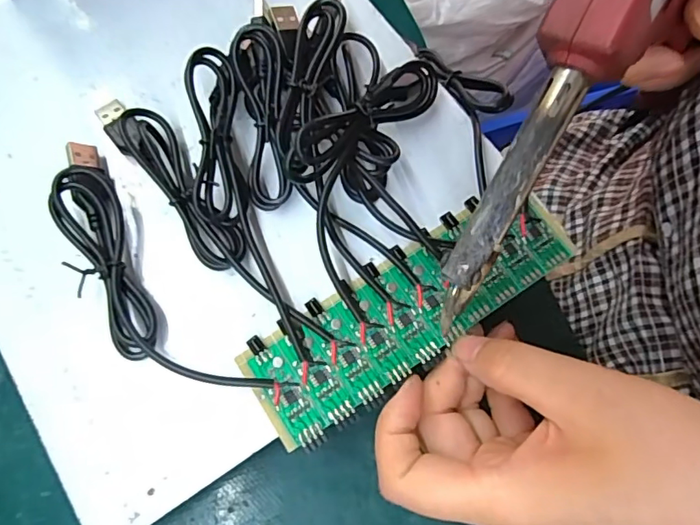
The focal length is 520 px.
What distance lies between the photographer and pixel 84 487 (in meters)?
0.190

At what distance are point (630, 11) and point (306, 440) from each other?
0.179 meters

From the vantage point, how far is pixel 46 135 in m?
0.234

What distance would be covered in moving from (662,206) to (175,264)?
21.7cm

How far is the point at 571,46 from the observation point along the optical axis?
16.5 centimetres

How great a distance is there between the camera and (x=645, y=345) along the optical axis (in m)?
0.277

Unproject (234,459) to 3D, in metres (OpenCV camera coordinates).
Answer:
(-0.043, 0.074, 0.194)

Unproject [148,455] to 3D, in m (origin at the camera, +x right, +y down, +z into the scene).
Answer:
(-0.076, 0.073, 0.195)

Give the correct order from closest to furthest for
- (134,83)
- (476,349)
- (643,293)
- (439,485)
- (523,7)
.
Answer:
(439,485)
(476,349)
(134,83)
(643,293)
(523,7)

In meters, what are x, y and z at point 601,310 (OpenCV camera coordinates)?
(0.154, 0.030, 0.316)

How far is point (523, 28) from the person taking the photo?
0.783 meters

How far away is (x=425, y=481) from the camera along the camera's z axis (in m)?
0.167

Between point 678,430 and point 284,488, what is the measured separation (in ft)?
0.492

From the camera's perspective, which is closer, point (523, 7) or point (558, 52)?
point (558, 52)

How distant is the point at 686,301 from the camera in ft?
0.684

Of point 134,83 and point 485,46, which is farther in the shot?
point 485,46

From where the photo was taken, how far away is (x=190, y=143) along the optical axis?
234mm

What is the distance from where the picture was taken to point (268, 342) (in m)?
0.205

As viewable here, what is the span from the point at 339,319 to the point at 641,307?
17.8cm

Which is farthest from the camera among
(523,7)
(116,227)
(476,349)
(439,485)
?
(523,7)

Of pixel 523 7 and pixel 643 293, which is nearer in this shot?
pixel 643 293

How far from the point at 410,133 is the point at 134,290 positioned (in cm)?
13.6

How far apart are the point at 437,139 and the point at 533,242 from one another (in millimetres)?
63
